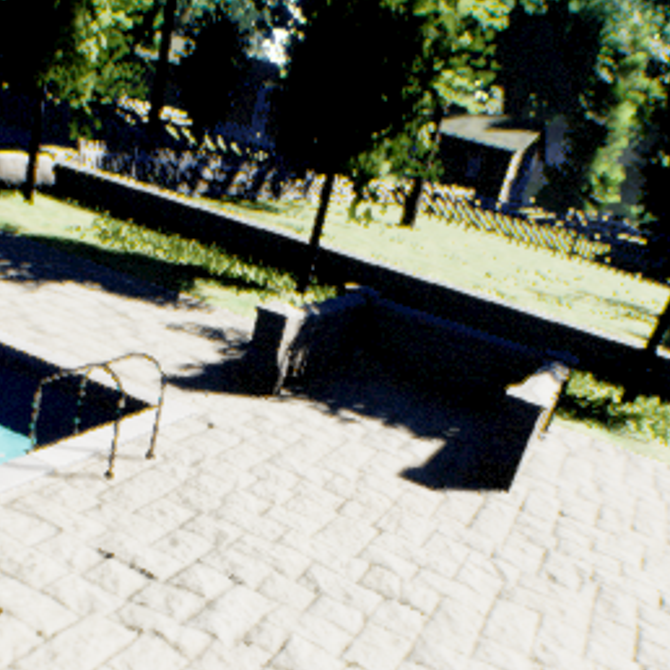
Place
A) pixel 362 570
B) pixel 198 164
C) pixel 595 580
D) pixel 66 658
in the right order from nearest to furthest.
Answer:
pixel 66 658, pixel 362 570, pixel 595 580, pixel 198 164

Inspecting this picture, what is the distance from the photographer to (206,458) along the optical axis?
319 inches

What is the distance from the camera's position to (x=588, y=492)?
10335mm

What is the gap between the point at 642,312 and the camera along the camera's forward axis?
30.5 m

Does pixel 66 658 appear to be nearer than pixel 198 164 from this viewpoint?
Yes

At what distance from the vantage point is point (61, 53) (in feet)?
57.9

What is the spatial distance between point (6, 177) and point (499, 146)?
51299 millimetres

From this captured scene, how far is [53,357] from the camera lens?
9.65 meters

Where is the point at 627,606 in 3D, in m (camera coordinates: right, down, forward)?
(2.64, 2.48, 7.48)

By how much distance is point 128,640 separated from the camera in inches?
193

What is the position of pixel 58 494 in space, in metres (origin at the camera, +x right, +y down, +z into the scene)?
(-2.27, 1.31, 6.53)

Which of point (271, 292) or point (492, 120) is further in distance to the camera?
point (492, 120)

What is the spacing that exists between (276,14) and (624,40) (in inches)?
2523

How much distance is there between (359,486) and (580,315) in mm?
18734

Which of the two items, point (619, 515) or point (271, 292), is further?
point (271, 292)

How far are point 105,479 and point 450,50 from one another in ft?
35.0

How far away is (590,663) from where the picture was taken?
628 cm

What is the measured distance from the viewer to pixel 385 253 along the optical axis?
2802 centimetres

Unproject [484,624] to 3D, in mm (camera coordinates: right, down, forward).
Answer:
(1189, 2305, 6411)

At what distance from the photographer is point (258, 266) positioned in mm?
19278

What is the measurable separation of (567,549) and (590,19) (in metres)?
74.8

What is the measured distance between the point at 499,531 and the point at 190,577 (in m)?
3.71

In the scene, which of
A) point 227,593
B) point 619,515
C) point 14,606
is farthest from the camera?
point 619,515
